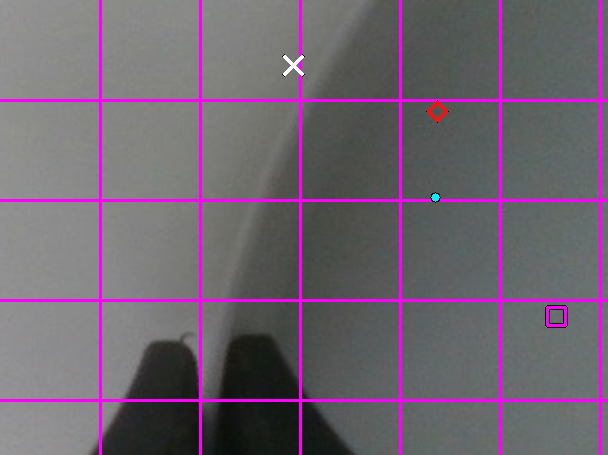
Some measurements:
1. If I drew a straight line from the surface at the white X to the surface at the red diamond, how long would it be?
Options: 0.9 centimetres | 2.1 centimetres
2.1 centimetres
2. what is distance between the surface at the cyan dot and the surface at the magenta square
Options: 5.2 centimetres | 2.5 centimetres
2.5 centimetres
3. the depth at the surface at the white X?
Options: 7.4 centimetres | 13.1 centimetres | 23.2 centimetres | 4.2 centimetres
13.1 centimetres
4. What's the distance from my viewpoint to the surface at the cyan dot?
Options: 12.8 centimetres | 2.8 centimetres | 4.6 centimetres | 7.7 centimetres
12.8 centimetres
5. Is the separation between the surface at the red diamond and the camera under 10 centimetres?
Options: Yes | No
No
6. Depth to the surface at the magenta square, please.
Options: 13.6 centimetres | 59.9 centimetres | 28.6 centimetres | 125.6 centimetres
13.6 centimetres
